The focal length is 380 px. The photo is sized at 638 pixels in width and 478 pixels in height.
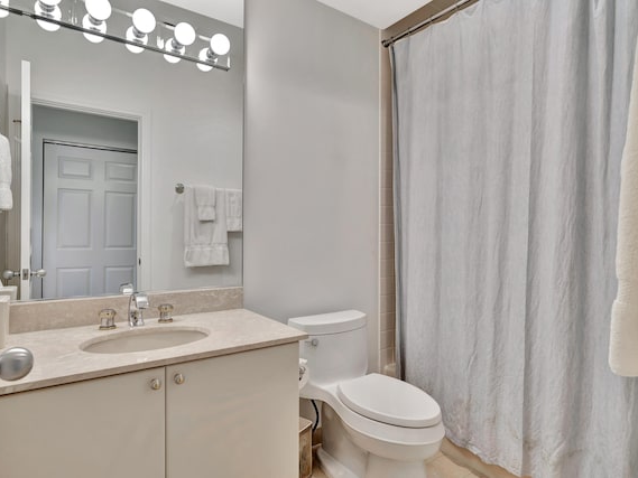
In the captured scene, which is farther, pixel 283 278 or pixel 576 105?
pixel 283 278

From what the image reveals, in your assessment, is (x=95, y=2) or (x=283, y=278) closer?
(x=95, y=2)

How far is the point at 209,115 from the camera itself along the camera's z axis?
1694 millimetres

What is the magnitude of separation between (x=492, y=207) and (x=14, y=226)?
1.85 m

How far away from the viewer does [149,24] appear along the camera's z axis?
1.52 metres

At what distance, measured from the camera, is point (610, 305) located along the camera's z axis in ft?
4.27

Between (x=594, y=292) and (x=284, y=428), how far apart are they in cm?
119

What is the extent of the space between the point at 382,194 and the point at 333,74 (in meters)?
0.72

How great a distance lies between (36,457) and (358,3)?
2.25 m

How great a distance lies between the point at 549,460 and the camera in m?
1.44

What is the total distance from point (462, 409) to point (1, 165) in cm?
211

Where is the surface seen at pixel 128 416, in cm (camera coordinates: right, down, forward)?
(-52, 49, 104)

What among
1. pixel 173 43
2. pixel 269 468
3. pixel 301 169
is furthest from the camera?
pixel 301 169

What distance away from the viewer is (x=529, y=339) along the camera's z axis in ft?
5.03

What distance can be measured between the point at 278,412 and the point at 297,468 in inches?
9.7

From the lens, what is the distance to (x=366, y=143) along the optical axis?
2.19 m

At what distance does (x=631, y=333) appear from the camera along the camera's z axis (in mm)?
941

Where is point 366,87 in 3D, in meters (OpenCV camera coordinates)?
(0.27, -0.87, 2.19)

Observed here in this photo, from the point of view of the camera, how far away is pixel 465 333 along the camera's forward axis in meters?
1.78

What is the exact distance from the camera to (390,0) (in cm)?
196

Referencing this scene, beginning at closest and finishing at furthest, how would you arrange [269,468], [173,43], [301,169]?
[269,468] < [173,43] < [301,169]

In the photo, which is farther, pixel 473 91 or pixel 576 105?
pixel 473 91

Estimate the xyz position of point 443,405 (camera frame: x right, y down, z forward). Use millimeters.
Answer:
(619, 832, 1900)
